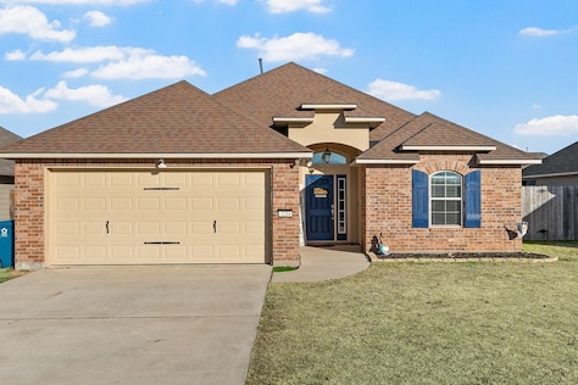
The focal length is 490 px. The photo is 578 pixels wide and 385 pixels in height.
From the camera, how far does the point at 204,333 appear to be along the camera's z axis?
6.61m

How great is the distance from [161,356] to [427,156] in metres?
10.2

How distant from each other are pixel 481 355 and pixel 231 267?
6.88 metres

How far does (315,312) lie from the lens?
7.70 metres

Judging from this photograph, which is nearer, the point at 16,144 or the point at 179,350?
the point at 179,350

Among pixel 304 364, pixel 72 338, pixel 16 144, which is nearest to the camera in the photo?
pixel 304 364

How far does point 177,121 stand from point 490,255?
9005 mm

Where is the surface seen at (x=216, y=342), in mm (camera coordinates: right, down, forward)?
(-913, 1886, 6197)

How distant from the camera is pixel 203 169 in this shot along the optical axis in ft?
38.9

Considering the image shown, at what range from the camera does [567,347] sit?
6.12 m

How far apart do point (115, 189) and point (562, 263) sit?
11.3 meters

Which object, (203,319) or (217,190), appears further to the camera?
(217,190)

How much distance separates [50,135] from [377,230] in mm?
8895

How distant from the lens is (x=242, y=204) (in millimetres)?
11953

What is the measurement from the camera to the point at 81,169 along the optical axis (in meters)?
11.7

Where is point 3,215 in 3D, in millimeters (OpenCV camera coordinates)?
(-11203, 883, 18918)

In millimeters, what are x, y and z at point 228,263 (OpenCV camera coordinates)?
(-1467, 1723, 11924)

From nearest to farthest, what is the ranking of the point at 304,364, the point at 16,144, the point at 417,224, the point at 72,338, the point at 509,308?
the point at 304,364 < the point at 72,338 < the point at 509,308 < the point at 16,144 < the point at 417,224

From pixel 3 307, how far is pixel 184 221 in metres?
4.58

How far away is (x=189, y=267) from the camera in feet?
38.3

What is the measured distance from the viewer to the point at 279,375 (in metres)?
5.13

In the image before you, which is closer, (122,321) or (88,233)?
(122,321)

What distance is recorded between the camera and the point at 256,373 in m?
5.19
